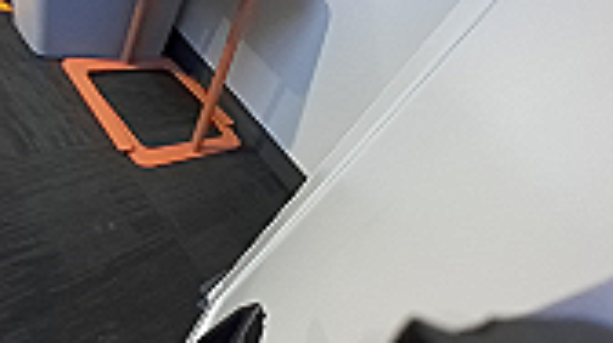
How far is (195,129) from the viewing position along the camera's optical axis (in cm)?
113.4

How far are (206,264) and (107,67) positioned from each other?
29.43 inches

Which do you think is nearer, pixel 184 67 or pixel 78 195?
pixel 78 195

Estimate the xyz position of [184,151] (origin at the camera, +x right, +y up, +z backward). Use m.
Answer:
(-0.376, 0.092, -1.043)

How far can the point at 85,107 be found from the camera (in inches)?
37.04

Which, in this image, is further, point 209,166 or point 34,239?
point 209,166

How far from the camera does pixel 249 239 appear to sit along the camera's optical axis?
3.235 feet

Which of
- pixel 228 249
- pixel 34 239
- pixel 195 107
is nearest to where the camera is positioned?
pixel 34 239

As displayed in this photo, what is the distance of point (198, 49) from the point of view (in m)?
1.266

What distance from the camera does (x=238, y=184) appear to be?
3.590ft

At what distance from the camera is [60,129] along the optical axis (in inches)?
33.63

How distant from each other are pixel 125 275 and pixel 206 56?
87.2 cm

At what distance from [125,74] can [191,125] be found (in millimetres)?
281

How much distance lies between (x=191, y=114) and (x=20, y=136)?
49.9 cm

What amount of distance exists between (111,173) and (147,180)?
0.090m

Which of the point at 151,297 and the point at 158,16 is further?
the point at 158,16

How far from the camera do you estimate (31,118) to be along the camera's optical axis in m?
0.827

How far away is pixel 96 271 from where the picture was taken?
0.702 meters

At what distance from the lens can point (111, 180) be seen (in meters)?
0.847

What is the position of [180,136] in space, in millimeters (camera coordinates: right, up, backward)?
(-400, 144, -1077)

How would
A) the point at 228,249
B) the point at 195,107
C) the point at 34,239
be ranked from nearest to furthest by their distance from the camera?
the point at 34,239
the point at 228,249
the point at 195,107

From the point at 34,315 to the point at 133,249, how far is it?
21.5 centimetres

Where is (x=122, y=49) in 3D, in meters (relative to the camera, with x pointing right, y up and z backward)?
(-0.611, 0.446, -1.106)
